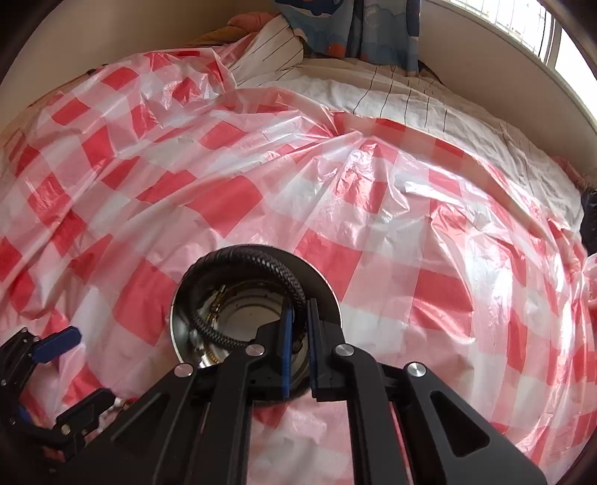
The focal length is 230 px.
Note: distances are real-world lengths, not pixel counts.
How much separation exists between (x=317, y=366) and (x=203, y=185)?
0.183 metres

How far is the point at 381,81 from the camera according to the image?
0.486 metres

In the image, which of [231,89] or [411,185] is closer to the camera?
[411,185]

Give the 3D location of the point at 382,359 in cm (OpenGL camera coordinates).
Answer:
(6.1, -8.0, -14.7)

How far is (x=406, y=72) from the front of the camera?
55.0 cm

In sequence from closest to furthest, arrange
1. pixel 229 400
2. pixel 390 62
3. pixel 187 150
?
pixel 229 400, pixel 187 150, pixel 390 62

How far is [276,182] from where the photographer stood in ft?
0.734

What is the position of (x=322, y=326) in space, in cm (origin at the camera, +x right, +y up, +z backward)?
(1.1, -3.5, -10.3)

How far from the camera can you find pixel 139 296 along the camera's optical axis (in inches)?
5.63

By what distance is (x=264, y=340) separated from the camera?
91 mm

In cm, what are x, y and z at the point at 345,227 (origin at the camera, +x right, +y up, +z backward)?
(4.5, 2.3, -22.2)

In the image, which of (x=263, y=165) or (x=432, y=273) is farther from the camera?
(x=263, y=165)

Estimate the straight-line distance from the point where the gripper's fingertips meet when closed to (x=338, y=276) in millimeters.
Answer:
72

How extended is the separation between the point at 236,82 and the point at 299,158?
358 millimetres

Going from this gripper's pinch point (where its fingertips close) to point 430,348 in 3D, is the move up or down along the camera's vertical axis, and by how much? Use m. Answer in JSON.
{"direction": "down", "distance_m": 0.038}

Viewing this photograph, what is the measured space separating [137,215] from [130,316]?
0.088 meters

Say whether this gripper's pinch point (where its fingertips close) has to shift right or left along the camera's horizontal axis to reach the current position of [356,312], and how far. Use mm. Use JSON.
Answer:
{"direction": "right", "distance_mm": 44}

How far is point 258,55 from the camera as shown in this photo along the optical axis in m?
0.428

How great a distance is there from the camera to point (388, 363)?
0.145m

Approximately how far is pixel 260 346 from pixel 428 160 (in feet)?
1.235

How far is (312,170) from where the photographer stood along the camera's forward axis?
9.90 inches

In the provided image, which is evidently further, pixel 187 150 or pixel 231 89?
pixel 231 89

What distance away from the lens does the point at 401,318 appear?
0.165 metres

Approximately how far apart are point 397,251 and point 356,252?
4.0 cm

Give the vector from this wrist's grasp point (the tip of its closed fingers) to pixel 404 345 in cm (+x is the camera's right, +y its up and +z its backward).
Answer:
(7.8, -3.5, -2.1)

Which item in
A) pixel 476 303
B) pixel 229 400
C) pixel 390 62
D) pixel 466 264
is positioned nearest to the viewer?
pixel 229 400

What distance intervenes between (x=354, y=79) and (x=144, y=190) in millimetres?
597
